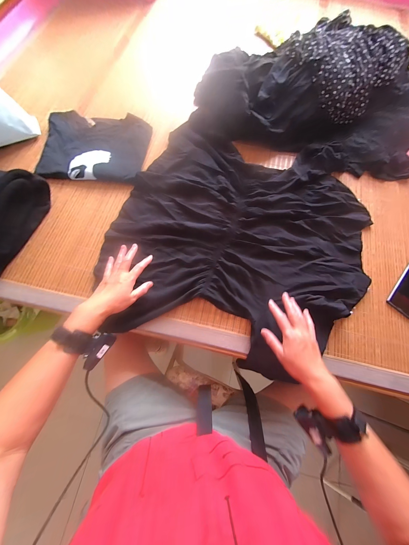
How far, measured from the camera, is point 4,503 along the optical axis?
0.648 feet

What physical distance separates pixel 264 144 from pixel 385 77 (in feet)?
1.448

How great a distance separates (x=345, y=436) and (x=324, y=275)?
327 mm

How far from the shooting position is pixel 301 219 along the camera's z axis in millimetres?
530

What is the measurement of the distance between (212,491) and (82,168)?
2.455ft

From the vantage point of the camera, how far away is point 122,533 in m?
0.163

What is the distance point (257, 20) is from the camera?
0.882 metres

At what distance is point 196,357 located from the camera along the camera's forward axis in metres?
1.022

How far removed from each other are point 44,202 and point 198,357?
938 mm

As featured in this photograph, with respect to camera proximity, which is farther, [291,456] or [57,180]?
[57,180]

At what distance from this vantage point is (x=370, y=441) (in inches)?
10.81

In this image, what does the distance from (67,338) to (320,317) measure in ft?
1.735

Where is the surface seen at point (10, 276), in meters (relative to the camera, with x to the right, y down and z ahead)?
(-0.487, 0.011, 0.459)

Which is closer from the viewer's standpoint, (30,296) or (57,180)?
(30,296)

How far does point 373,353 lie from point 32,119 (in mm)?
1182

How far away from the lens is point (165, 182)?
54.0 cm

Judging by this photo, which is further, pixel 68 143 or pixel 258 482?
pixel 68 143

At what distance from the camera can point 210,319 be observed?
0.454 metres

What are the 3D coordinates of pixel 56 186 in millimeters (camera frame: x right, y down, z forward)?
(-444, -256, 548)

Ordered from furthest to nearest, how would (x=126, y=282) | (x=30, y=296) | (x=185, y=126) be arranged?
1. (x=185, y=126)
2. (x=30, y=296)
3. (x=126, y=282)

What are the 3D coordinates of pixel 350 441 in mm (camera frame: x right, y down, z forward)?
(229, 266, 287)

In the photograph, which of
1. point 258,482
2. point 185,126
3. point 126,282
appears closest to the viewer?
point 258,482

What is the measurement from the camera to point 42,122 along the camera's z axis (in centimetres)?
62.4
